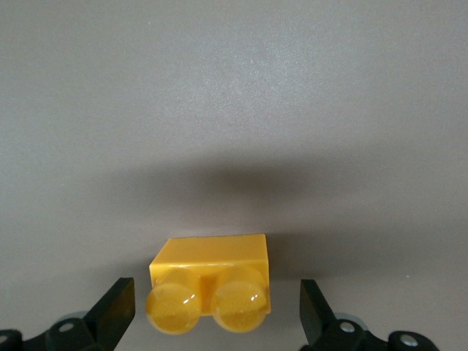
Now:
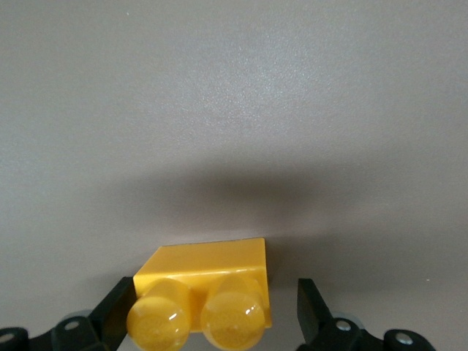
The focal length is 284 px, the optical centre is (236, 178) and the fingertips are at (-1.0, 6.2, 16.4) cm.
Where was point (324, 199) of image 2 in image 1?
[321, 196]
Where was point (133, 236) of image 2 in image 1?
[144, 228]
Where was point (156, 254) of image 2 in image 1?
[166, 245]
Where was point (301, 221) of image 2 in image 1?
[299, 217]
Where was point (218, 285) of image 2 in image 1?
[226, 274]
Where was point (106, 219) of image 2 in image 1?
[119, 212]
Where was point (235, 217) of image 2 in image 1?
[239, 213]
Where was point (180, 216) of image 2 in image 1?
[188, 211]
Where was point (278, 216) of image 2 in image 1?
[279, 211]
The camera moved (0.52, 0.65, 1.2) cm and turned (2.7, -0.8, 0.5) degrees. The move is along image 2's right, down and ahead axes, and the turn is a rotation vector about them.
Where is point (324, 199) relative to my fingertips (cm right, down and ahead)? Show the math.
Match in image 1: (321, 196)
Lens distortion: small
Corrected for the turn = (321, 196) rotated by (-2.7, 0.8, -0.5) degrees = (326, 209)
Parallax in y = 209 - 199 = 10 px
Pixels from centre = 209 - 178 = 31 px
Depth = (focal length * move down - pixels from centre * move ahead) / parallax = (284 * 0.65 - 31 * 1.2) / 10 = (184.6 - 37.2) / 10 = 147.4 / 10 = 14.7 cm
Right of the camera = (x - centre x) * depth / focal length = (324 - 236) * 14.7 / 284 = 4.6 cm
Down from the camera = (y - centre y) * depth / focal length = (199 - 178) * 14.7 / 284 = 1.1 cm
From the fingertips = (right, down, depth) - fingertips = (4.6, 1.1, 14.7) - (-1.0, 6.2, 16.4) = (5.6, -5.1, -1.7) cm
Would closing now pinch that exact spot? no
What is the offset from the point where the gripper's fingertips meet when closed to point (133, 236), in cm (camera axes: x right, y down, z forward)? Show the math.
Match in image 1: (144, 228)
Lens distortion: small
Corrected for the turn = (144, 228) rotated by (-2.7, 0.8, -0.5) degrees = (148, 242)
Parallax in x = 148 - 133 = 15 px
Pixels from centre = 148 - 236 = -88 px
Depth = (focal length * move right - pixels from centre * move ahead) / parallax = (284 * 0.52 - (-88) * 1.2) / 15 = (147.68 - (-105.6)) / 15 = 253.28 / 15 = 16.9 cm
Right of the camera = (x - centre x) * depth / focal length = (133 - 236) * 16.9 / 284 = -6.1 cm
Down from the camera = (y - centre y) * depth / focal length = (236 - 178) * 16.9 / 284 = 3.5 cm
From the fingertips = (right, down, depth) - fingertips = (-6.1, 3.5, 16.9) - (-1.0, 6.2, 16.4) = (-5.1, -2.7, 0.5) cm
Would closing now pinch that exact spot? no
